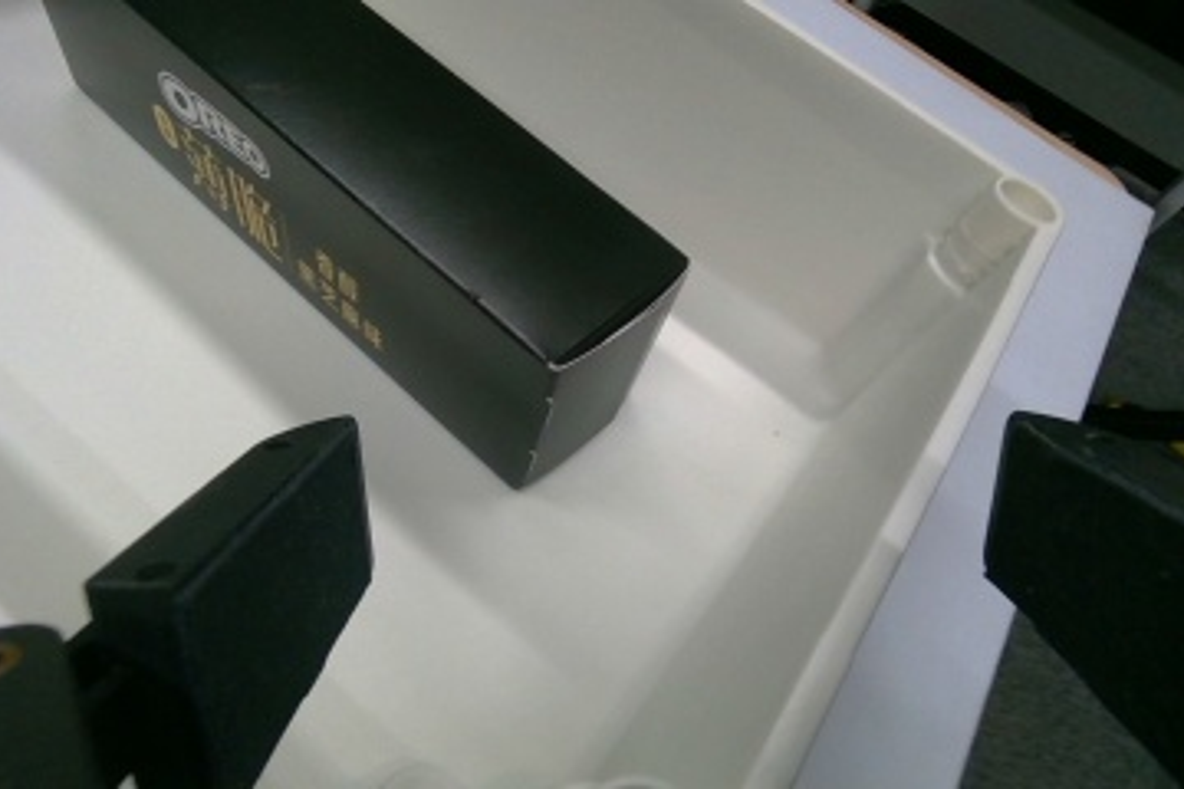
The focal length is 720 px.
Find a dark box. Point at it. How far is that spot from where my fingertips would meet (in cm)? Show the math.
Where the fingertips would meet: at (673, 436), depth ≈ 11.2 cm
Dark box: at (465, 254), depth ≈ 14.6 cm
Forward = object depth - fingertip depth = 14.6 - 11.2 = 3.4 cm
Right of the fingertips ≈ -4.0 cm
Down from the fingertips ≈ -3.5 cm
Total distance = √(forward² + right² + down²) = √(3.4² + (-4.0)² + (-3.5)²) = 6.3 cm
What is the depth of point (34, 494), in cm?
15.0
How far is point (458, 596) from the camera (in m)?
0.164
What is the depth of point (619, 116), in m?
0.233
